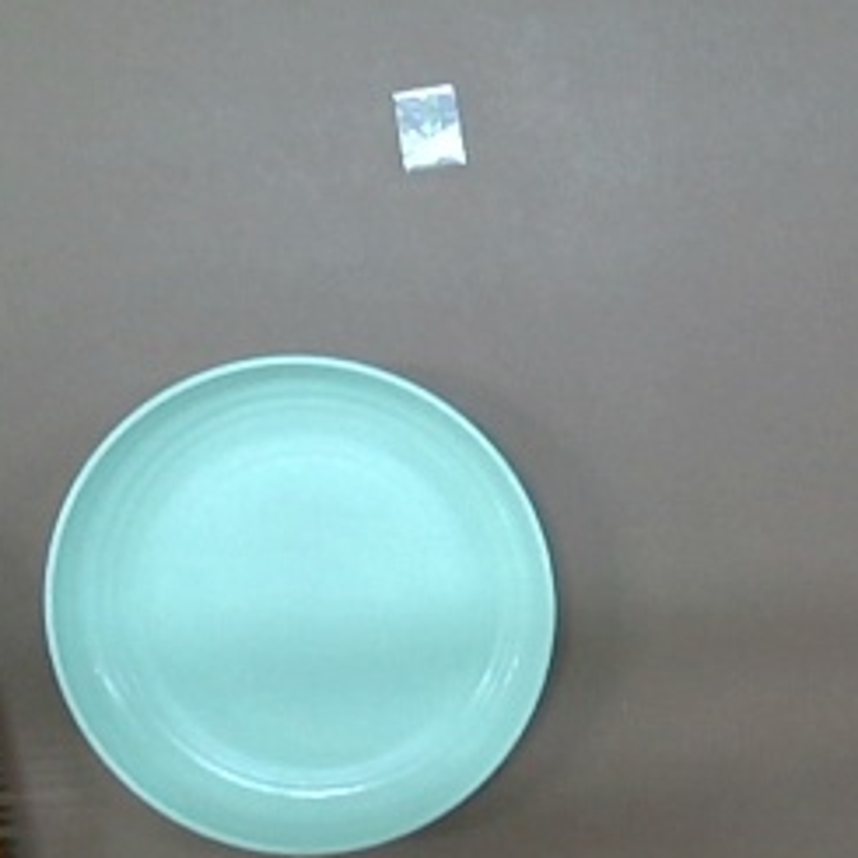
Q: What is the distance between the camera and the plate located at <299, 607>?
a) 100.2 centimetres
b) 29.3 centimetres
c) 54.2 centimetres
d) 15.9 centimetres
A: c) 54.2 centimetres
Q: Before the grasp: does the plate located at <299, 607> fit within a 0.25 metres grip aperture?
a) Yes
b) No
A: a) Yes
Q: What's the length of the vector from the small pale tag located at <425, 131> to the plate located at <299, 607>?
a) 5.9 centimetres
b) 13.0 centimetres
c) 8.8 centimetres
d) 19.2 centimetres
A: d) 19.2 centimetres
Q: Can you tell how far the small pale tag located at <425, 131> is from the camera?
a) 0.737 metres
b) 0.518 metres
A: b) 0.518 metres
